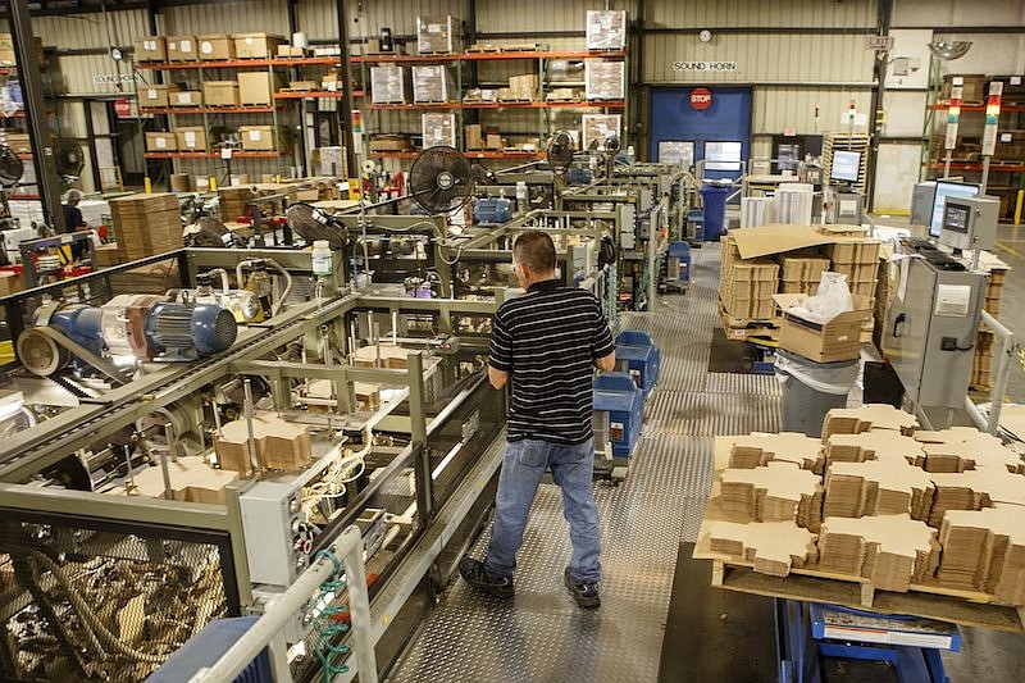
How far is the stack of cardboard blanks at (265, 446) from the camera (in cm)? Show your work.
Edge pixels: (215, 450), (311, 440)
Physical span ≈ 38.8 cm
Span in the image = sqrt((311 - 215)^2 + (450 - 440)^2) = 97 px
Focal length ≈ 790 px
Distance = focal length * physical span / span in the image = 790 * 38.8 / 97 = 316.0 cm
